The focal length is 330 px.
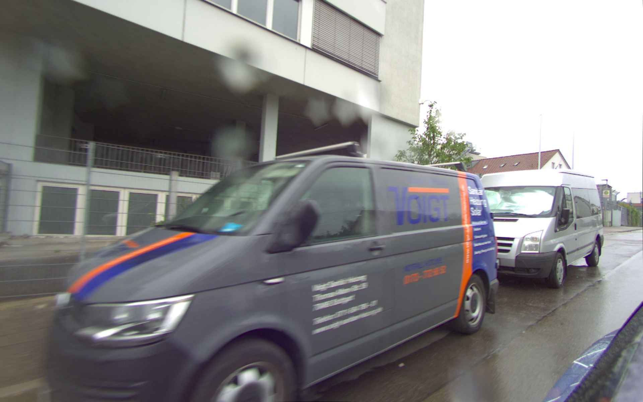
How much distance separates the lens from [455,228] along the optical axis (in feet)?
11.8

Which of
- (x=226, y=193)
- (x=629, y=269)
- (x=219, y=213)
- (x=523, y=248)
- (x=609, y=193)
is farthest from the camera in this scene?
(x=609, y=193)

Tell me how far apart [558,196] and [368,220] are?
5462mm

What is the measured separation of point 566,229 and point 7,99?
46.3ft

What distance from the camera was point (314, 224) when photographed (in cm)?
338

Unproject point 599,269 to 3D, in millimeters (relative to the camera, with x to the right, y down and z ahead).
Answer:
(6430, 1584, 7558)

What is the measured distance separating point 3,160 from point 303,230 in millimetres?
10436

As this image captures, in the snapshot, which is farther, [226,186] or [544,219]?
[544,219]

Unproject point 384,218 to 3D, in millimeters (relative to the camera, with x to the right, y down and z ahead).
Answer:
(586, 178, 2881)

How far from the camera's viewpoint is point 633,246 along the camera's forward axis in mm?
11935

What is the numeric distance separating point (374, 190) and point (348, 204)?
0.54m

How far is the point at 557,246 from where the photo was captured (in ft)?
19.4

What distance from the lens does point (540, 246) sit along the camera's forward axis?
5.83m

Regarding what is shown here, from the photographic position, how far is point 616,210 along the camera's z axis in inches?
1305

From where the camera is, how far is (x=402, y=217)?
9.98 feet

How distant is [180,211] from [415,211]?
7.52ft

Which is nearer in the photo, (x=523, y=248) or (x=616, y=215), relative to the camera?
(x=523, y=248)

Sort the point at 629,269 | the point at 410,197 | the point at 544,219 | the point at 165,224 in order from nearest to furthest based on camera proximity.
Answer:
the point at 165,224 → the point at 410,197 → the point at 544,219 → the point at 629,269

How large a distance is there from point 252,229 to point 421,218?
189cm

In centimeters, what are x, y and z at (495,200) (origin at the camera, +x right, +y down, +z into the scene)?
(229, 4, 426)

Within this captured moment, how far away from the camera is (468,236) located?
3802 millimetres

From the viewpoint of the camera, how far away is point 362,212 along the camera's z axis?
2890 millimetres

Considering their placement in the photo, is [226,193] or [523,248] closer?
[226,193]
